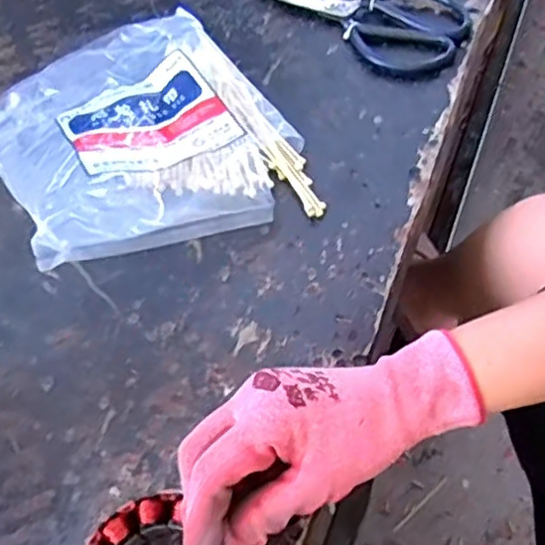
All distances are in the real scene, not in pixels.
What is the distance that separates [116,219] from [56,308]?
0.09 meters

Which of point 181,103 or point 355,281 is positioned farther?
point 181,103

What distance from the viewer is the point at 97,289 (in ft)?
1.55

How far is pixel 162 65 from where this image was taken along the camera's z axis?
0.56 m

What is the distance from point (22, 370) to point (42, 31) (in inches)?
13.38

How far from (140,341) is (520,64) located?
1.08 m

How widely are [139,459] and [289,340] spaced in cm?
11.1

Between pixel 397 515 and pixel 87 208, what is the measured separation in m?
0.64

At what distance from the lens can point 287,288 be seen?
1.478 ft

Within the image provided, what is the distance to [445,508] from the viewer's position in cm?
88.6

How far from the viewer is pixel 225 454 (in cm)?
31.7

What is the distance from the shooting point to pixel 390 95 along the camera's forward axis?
52.4 cm

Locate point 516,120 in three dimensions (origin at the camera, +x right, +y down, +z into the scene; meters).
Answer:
(0.443, -0.275, 1.176)

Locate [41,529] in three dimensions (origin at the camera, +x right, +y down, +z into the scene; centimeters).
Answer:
(-12.6, 14.1, 39.6)

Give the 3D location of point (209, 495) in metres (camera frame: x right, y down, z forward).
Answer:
(-0.027, 0.099, 0.314)

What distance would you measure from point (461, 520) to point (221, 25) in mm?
673

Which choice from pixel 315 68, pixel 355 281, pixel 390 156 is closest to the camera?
pixel 355 281

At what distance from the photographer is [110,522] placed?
14.34 inches

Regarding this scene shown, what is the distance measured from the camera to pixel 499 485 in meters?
0.88

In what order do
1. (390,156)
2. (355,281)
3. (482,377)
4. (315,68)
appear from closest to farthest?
(482,377)
(355,281)
(390,156)
(315,68)

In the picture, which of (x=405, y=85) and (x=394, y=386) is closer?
(x=394, y=386)

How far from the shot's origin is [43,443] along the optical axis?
0.42 metres

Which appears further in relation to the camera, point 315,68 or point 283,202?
point 315,68
